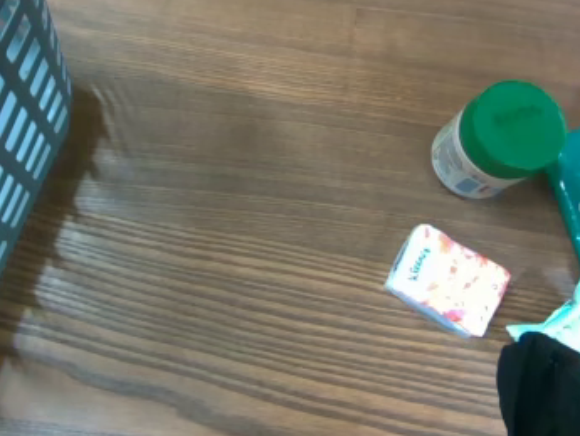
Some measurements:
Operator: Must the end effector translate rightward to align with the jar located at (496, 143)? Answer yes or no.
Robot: yes
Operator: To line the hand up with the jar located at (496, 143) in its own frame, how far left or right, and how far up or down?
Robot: 0.167m right, 0.076m down
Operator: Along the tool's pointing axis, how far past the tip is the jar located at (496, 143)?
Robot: 0.268m
